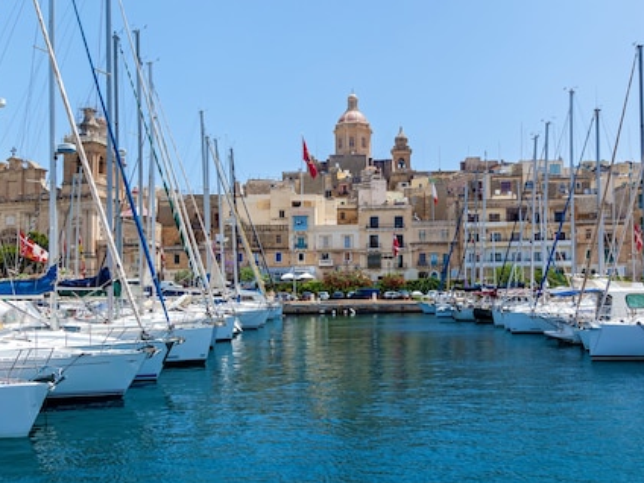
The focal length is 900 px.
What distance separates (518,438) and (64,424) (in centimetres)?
937

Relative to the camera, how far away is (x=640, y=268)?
2685 inches

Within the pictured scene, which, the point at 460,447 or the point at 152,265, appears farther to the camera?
the point at 152,265

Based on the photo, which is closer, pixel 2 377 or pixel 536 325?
pixel 2 377

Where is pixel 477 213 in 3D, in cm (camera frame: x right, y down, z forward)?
(1353, -244, 7791)

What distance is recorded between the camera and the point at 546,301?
45644 millimetres

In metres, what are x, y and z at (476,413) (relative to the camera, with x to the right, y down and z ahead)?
(3.55, 3.98, 20.64)

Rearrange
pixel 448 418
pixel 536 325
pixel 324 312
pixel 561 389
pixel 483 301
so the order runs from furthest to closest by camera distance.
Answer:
pixel 324 312 > pixel 483 301 > pixel 536 325 > pixel 561 389 > pixel 448 418

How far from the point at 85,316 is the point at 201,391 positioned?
26.5ft

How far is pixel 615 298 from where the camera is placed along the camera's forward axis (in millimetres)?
33585

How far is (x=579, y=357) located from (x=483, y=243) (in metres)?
38.7

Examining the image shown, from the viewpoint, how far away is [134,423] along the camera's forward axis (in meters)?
19.6

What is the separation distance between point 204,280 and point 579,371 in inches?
549

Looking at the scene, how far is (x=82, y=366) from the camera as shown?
799 inches

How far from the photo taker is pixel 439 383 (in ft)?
86.3

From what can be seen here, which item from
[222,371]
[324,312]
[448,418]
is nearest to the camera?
[448,418]

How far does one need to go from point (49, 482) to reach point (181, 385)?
11.1 m

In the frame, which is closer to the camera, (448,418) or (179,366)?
(448,418)

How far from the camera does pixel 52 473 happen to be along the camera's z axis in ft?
50.6

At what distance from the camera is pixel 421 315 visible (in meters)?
67.5

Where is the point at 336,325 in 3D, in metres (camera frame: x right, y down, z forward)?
(0.90, 5.21, 55.73)

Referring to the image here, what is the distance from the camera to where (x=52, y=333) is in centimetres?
2202

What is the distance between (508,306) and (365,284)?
30.8 metres
